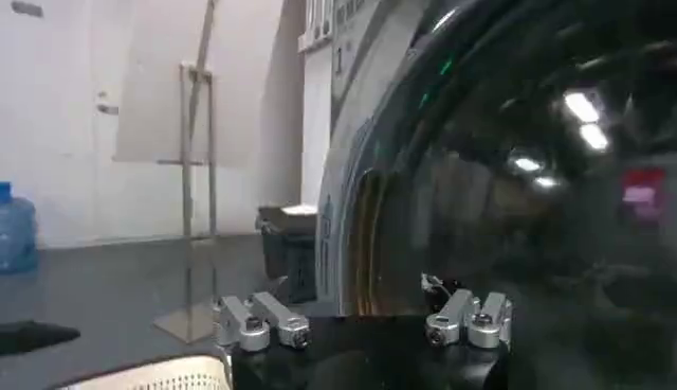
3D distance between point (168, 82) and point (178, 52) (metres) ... 0.094
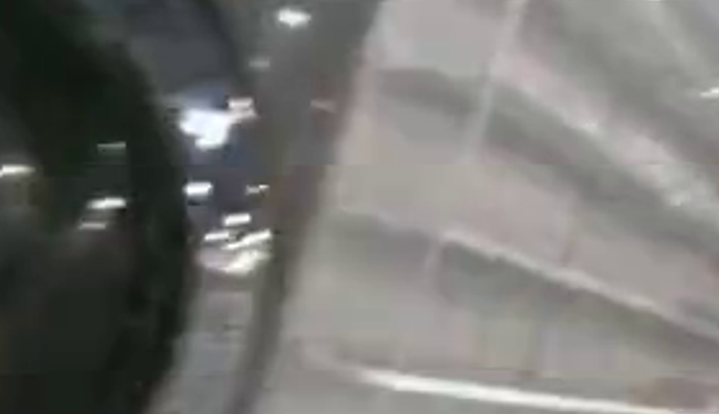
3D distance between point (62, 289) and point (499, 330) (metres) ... 1.998
